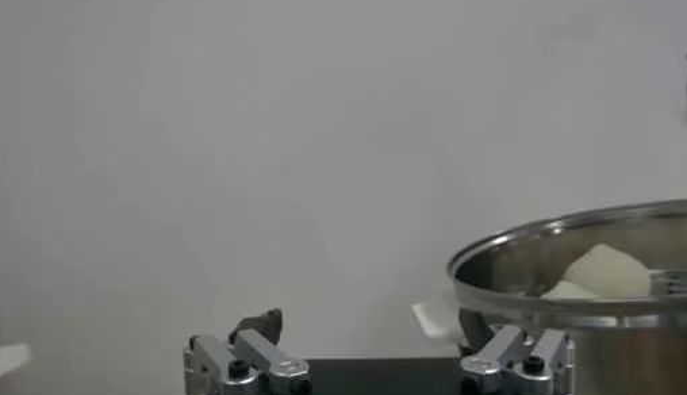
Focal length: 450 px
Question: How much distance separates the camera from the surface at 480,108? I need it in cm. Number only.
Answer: 67.8

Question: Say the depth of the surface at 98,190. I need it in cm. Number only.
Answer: 68.5

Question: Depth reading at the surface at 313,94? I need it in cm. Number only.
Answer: 67.5

